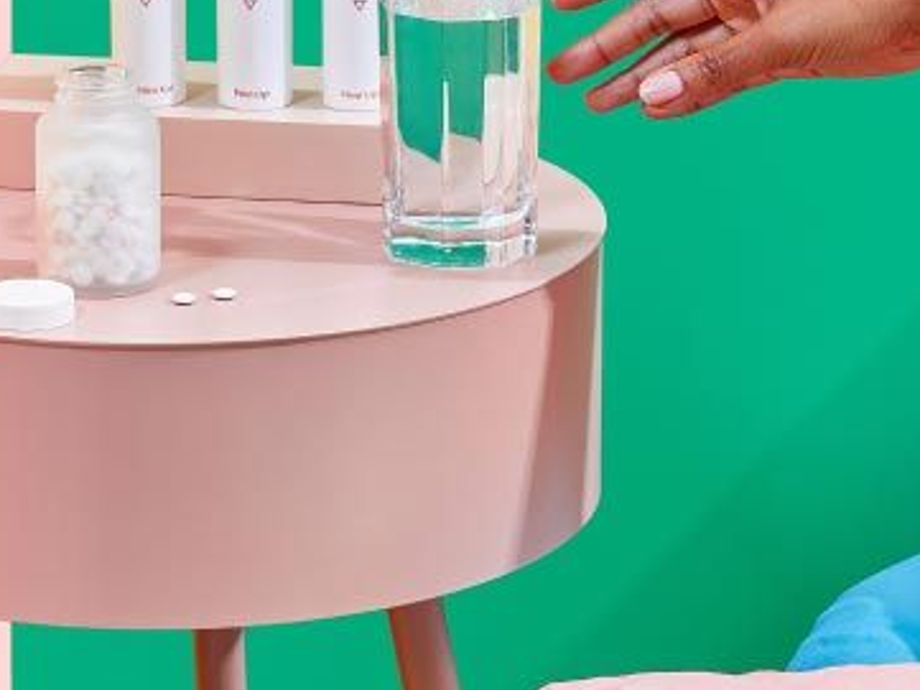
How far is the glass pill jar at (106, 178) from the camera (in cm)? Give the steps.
Endpoints: (100, 62), (98, 294)
Physical size ≈ 9.2 cm
Size in the image = √((100 - 98)² + (294 - 62)²) = 232 px
Focal length ≈ 5610 px
Depth = focal length · physical size / size in the image = 5610 · 9.2 / 232 = 222.5 cm
